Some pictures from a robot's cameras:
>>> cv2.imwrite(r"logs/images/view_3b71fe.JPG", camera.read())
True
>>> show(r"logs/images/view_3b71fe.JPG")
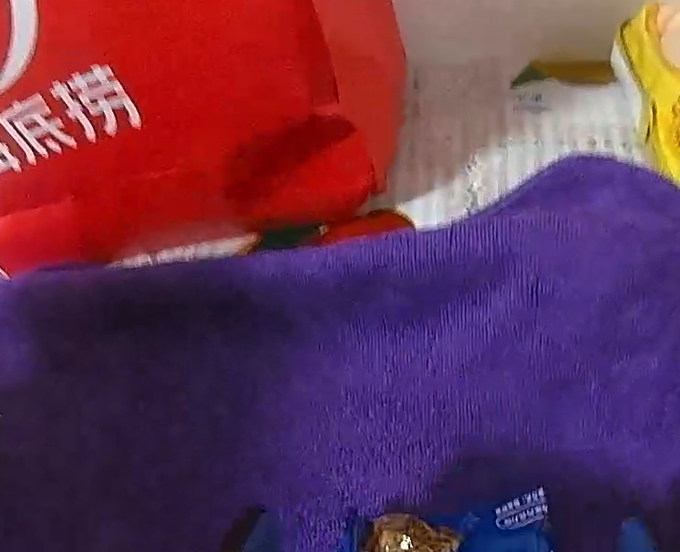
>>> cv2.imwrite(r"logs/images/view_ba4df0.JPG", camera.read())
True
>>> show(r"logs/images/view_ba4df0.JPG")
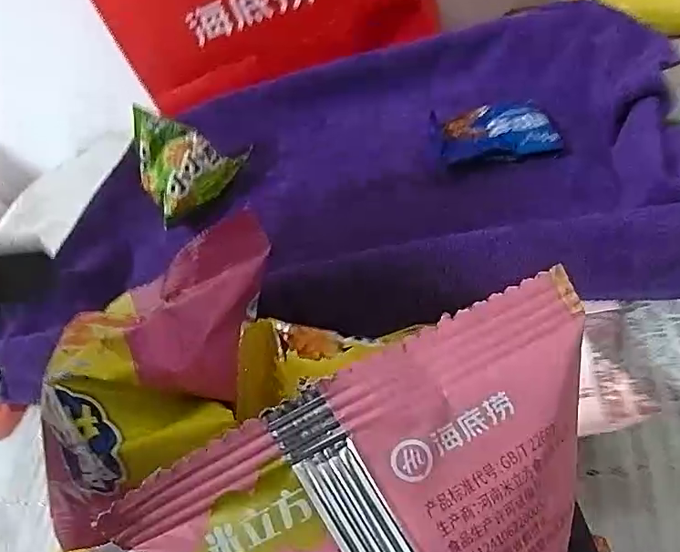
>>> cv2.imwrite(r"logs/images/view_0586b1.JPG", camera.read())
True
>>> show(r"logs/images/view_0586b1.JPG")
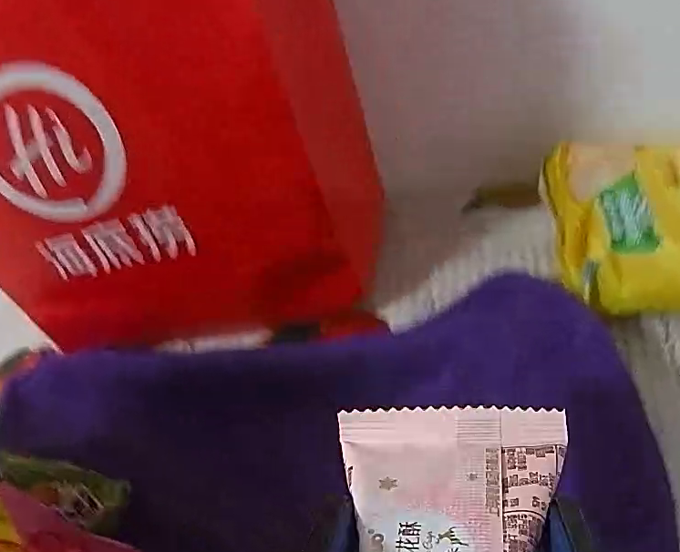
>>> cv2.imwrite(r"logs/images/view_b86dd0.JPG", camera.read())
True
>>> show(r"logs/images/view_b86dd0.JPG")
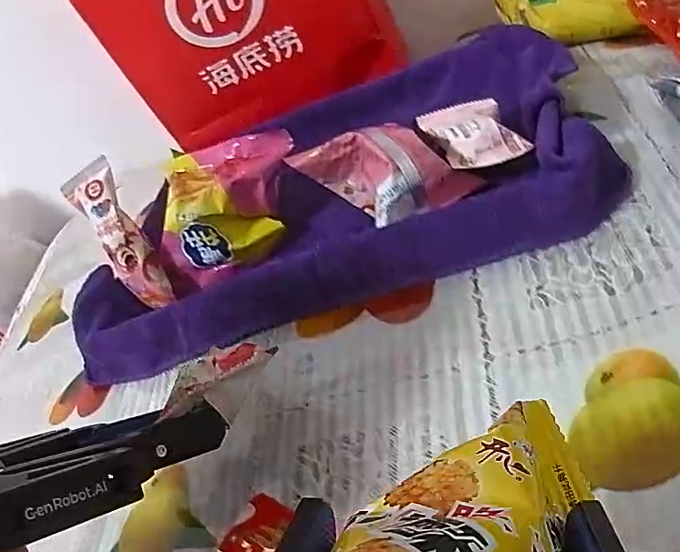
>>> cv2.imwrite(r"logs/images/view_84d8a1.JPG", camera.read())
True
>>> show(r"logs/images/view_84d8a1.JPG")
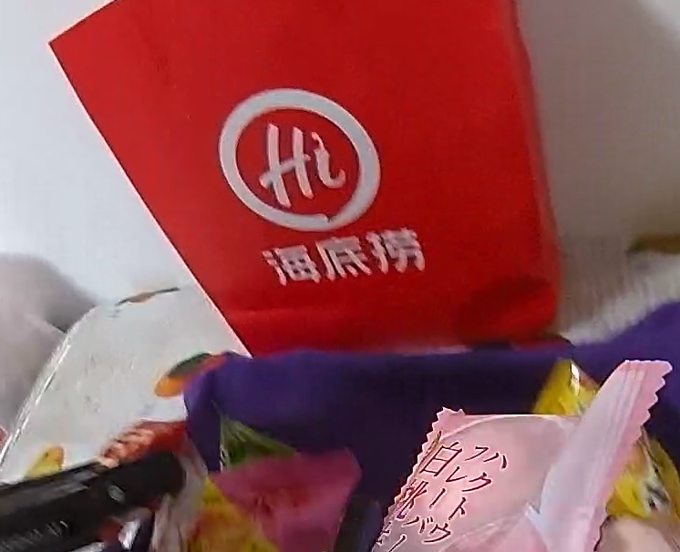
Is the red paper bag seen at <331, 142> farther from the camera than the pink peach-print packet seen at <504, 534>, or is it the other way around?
The red paper bag
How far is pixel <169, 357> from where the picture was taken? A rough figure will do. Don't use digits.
Eighteen inches
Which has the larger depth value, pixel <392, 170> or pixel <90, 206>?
Pixel <90, 206>
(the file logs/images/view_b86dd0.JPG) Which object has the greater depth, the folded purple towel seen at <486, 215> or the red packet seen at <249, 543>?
The folded purple towel
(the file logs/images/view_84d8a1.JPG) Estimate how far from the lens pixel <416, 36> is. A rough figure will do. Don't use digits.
Nine inches
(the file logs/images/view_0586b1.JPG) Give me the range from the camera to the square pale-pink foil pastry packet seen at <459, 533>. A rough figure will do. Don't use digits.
Four inches
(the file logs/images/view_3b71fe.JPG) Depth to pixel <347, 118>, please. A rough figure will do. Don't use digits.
Seven inches
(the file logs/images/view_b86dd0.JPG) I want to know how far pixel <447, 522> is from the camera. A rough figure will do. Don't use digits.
Four inches
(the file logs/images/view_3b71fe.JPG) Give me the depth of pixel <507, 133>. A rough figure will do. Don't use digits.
Nine inches
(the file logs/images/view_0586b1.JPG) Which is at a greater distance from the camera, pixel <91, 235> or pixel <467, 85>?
Pixel <467, 85>
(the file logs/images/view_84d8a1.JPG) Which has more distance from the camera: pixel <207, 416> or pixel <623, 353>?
Pixel <207, 416>
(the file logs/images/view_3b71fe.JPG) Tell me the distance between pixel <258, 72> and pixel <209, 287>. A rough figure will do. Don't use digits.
Three inches
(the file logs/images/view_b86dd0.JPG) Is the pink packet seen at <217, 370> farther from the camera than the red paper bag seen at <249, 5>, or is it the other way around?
The red paper bag
